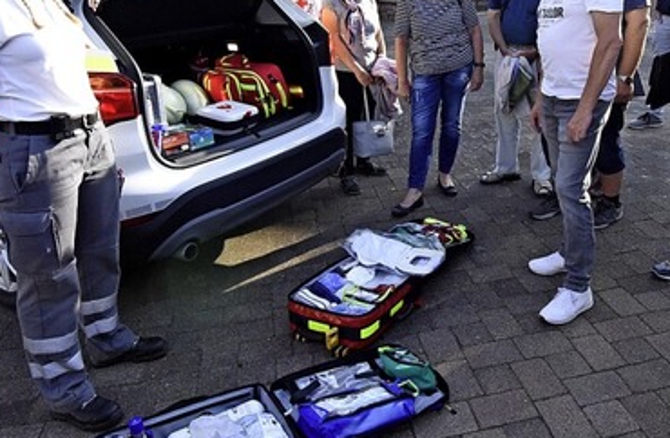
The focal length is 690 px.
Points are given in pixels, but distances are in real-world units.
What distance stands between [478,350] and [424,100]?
200 cm

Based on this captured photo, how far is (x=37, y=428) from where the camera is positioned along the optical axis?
2.90 m

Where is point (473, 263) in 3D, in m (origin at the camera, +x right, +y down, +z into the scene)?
(0.78, 0.25, 3.86)

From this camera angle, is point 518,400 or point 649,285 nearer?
point 518,400

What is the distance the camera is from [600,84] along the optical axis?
2.85 meters

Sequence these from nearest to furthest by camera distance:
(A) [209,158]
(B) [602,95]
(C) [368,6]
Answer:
(B) [602,95], (A) [209,158], (C) [368,6]

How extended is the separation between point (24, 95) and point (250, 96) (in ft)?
6.08

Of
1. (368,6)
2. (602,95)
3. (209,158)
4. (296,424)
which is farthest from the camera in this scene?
(368,6)

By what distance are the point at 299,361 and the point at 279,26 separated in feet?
7.42

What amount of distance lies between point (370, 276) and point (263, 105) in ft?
4.58

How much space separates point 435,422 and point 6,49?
80.0 inches

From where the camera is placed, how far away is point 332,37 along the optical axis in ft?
15.7

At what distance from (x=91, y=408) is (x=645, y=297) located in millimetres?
2537

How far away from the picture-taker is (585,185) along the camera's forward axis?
3150 mm

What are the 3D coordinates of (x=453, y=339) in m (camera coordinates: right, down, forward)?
(0.55, 0.55, 3.17)

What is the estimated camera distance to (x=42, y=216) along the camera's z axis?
263 centimetres

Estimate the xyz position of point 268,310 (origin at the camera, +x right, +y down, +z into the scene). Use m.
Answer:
(-0.32, 0.45, 3.57)

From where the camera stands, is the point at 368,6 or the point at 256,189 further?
the point at 368,6

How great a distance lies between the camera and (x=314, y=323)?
3.14m

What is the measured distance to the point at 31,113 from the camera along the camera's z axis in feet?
8.37

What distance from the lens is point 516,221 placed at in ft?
14.2

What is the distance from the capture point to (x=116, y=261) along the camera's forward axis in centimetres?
305

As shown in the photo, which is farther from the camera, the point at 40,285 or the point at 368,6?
the point at 368,6
